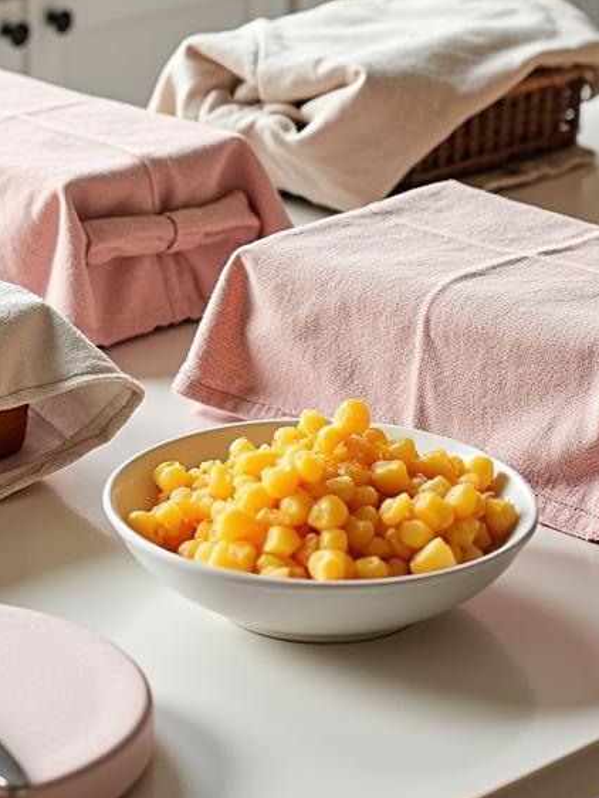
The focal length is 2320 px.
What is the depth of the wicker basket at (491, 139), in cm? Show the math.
Edge pixels: (396, 187), (586, 96)
Real size ≈ 16.3 cm
Size in the image = sqrt((586 - 396)^2 + (187 - 96)^2) = 211 px
Depth = focal length * real size / size in the image = 2320 * 16.3 / 211 = 179.2 cm
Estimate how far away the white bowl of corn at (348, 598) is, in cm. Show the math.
Edge pixels: (105, 514), (537, 514)
Real size ≈ 20.6 cm
Size in the image = 537 - 105 = 432 px
Depth = focal length * real size / size in the image = 2320 * 20.6 / 432 = 110.6 cm
